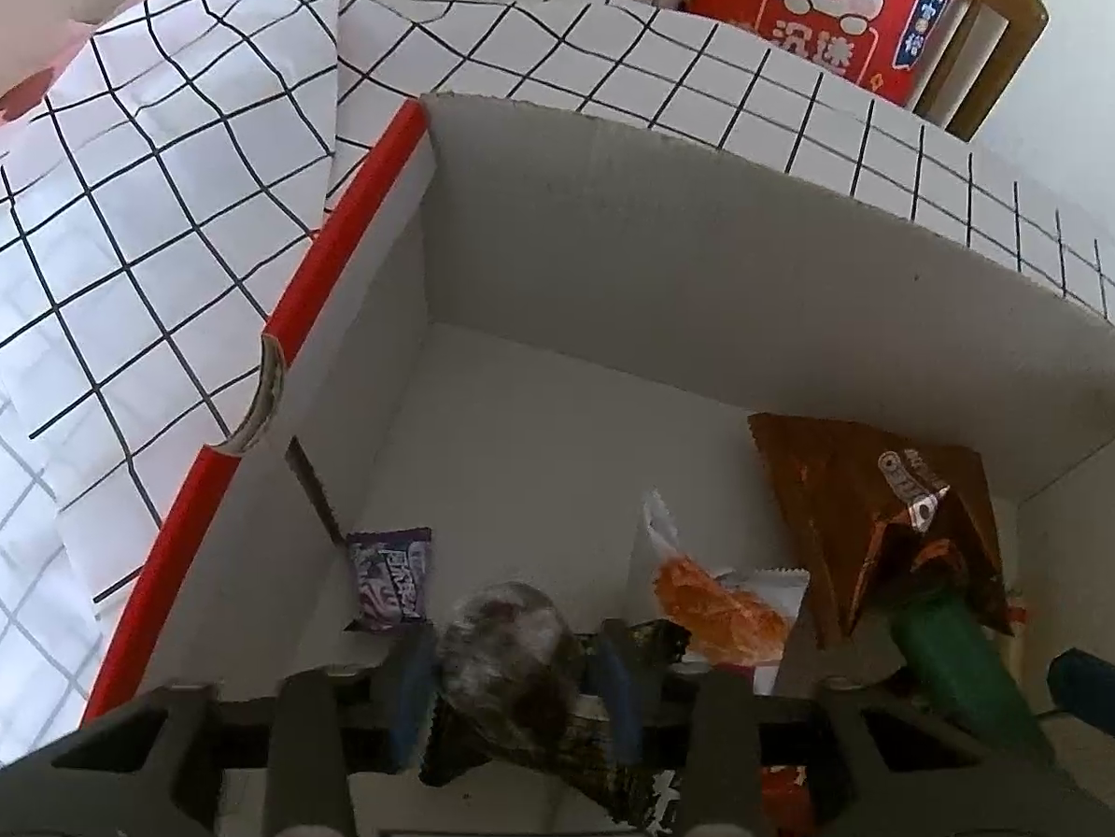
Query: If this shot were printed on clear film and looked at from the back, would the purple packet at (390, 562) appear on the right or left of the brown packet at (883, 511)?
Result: right
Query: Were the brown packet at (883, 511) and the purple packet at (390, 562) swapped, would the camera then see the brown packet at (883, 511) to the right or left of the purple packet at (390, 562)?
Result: left
